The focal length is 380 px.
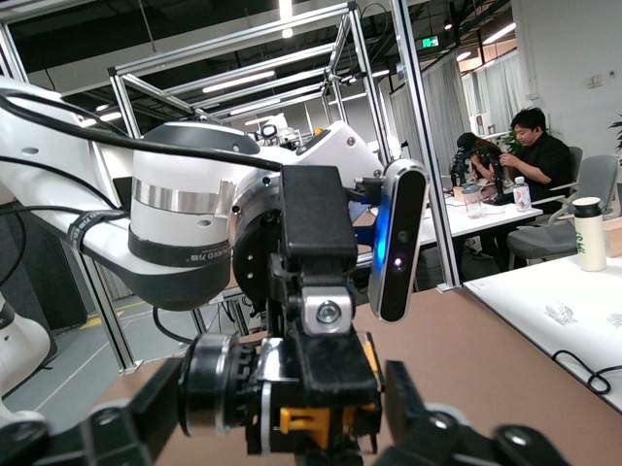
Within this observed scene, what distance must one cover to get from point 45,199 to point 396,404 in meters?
0.37

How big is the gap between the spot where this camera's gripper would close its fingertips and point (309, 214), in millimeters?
73

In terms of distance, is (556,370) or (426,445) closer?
(426,445)

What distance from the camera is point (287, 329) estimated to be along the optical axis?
0.18 meters

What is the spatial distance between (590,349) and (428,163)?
2.222ft

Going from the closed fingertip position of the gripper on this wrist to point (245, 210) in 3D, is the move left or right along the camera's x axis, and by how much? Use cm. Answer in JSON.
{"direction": "left", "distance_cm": 3.5}

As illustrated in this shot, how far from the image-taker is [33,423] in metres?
0.12

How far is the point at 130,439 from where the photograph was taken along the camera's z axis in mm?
100

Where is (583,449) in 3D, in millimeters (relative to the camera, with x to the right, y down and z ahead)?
(423, 336, 584)

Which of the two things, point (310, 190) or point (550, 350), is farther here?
point (550, 350)

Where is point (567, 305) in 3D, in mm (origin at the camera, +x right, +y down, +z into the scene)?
(678, 189, 996)

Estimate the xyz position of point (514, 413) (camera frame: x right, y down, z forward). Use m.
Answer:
(0.370, 0.329, 0.685)

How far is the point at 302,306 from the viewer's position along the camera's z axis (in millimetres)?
161

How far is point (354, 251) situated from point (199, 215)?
0.16 meters

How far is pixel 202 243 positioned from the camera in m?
0.30

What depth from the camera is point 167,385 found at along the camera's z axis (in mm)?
131

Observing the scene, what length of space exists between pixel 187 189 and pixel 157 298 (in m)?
0.10

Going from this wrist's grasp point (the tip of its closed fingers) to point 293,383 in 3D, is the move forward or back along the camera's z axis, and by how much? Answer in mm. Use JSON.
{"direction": "back", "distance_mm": 21}

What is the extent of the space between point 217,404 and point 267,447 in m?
0.03

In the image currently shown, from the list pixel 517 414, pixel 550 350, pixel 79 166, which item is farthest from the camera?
pixel 550 350

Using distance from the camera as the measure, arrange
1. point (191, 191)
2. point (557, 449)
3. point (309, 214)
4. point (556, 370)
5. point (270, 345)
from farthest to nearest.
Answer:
point (556, 370)
point (557, 449)
point (191, 191)
point (309, 214)
point (270, 345)

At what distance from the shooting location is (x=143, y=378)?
1.18 meters

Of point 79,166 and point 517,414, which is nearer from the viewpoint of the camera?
point 79,166

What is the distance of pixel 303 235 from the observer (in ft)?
0.57

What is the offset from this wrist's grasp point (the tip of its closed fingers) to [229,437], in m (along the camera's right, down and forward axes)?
(-0.170, 0.381, 0.646)

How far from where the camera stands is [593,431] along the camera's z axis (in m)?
0.61

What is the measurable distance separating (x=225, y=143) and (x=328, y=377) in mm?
189
